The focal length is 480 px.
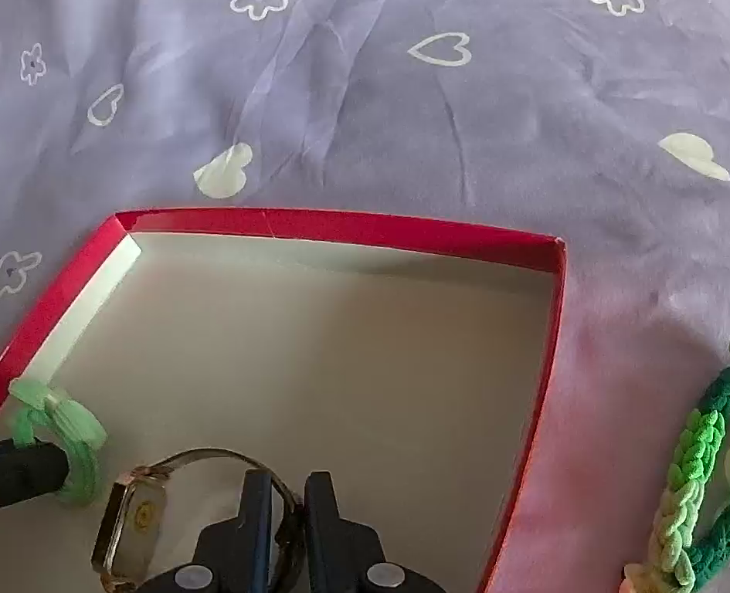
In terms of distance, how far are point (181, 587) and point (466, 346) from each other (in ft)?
0.358

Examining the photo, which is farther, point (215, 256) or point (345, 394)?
point (215, 256)

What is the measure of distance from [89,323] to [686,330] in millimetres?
252

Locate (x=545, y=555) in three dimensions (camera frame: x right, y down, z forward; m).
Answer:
(0.051, 0.065, 0.106)

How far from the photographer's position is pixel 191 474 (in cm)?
13.2

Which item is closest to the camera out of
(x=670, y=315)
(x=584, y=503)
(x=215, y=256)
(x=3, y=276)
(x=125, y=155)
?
(x=584, y=503)

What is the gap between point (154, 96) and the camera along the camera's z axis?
28.4cm

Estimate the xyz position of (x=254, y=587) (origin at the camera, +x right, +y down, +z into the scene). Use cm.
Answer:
(-1.8, 5.0, 7.0)

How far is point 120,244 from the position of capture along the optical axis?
220 millimetres

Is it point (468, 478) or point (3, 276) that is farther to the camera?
point (3, 276)

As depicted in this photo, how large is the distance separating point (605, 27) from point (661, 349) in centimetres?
21.4

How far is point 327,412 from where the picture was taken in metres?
0.145

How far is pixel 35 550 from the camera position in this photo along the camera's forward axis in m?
0.128

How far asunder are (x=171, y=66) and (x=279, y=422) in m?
0.269

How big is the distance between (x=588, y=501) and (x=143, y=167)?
283 millimetres

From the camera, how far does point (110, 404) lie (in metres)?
0.167

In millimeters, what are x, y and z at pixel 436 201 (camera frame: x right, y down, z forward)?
(30, -39, 192)

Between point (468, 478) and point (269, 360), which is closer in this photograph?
point (468, 478)

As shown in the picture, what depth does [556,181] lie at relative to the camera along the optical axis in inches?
7.10

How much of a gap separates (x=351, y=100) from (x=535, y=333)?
164 millimetres

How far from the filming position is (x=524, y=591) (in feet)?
0.332

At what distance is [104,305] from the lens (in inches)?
8.21

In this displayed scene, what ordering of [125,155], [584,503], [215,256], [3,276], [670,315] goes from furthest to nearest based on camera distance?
1. [125,155]
2. [3,276]
3. [215,256]
4. [670,315]
5. [584,503]
